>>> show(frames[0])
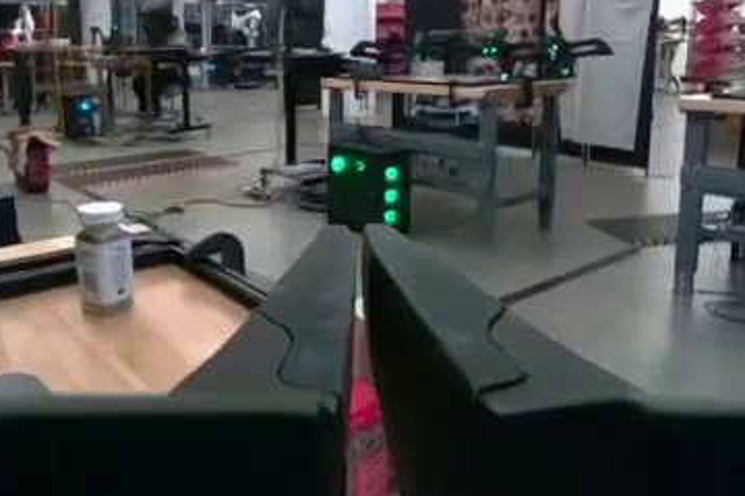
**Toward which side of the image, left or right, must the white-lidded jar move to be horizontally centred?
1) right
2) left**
1) right

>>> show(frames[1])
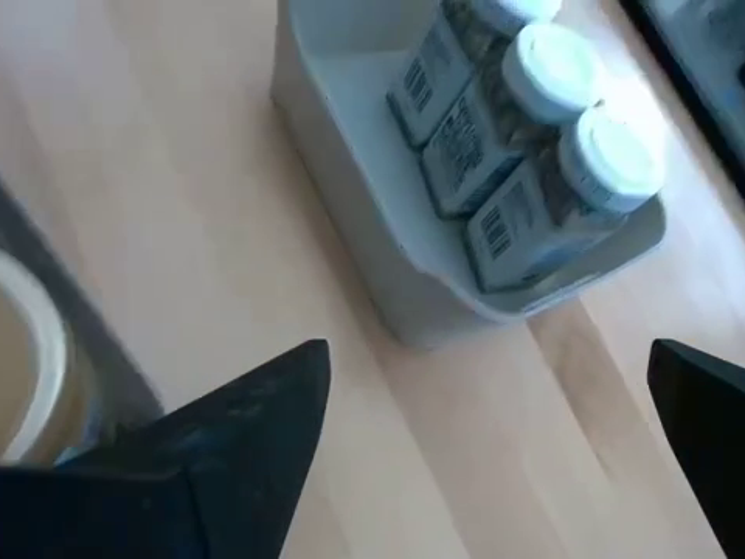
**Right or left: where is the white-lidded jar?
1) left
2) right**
2) right

